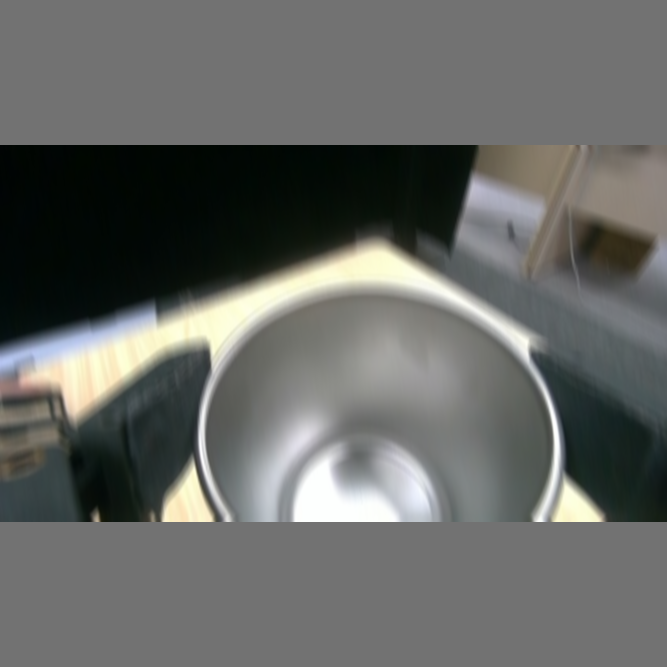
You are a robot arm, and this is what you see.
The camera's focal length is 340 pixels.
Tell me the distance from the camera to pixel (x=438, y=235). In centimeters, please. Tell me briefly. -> Roughly 159.8 cm from the viewpoint.
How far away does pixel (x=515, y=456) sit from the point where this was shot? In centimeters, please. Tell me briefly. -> Maybe 7.8 cm.
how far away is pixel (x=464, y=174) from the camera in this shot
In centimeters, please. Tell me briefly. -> About 140.2 cm.
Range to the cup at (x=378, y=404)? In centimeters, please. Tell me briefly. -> 10.8 cm, roughly.
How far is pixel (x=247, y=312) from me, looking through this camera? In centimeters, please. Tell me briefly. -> 46.6 cm or so.
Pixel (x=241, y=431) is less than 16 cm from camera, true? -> yes
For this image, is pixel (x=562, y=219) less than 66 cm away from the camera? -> no
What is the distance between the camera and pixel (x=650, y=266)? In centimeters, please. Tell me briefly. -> Roughly 163.1 cm.
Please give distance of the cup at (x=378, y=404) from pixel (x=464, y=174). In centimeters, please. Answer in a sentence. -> The distance is about 155.4 cm.
